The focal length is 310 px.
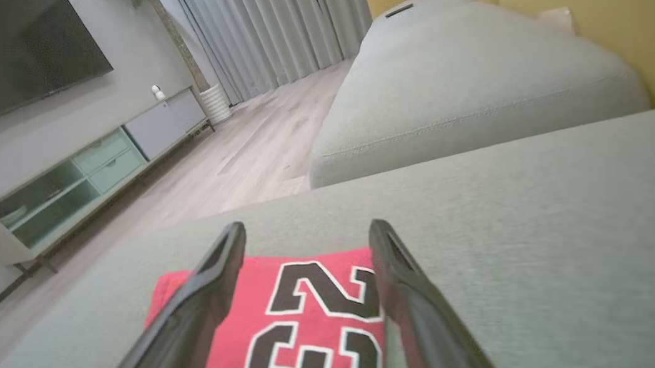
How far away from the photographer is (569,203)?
227 millimetres

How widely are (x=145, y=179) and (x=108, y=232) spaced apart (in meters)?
0.891

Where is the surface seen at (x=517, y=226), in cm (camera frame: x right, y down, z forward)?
(13.5, 3.0, 22.6)

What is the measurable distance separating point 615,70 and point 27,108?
2.813 metres

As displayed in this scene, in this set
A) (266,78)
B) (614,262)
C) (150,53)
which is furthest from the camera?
(266,78)

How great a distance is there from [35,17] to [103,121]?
2.597ft

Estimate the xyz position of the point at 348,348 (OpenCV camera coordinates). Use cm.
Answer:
(1.2, 9.1, 16.4)

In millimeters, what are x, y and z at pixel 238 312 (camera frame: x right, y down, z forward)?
(-63, 91, 208)

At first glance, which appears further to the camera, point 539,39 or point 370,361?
point 539,39

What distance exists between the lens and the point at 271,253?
1.009ft

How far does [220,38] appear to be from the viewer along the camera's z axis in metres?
3.751

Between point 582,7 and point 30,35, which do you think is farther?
point 30,35

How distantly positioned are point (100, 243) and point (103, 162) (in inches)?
23.15

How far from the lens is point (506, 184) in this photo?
0.898 feet

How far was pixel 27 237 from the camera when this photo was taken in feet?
5.073

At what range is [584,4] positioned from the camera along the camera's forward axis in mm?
636

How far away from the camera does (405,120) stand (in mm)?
567

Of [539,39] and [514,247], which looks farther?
[539,39]

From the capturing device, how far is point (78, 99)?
2.223 m

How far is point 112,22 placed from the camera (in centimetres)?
264.9

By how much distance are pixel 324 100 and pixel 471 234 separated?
2242 mm

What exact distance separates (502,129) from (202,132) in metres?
3.311

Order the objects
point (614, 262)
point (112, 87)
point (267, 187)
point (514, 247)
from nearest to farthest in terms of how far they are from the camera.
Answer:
1. point (614, 262)
2. point (514, 247)
3. point (267, 187)
4. point (112, 87)
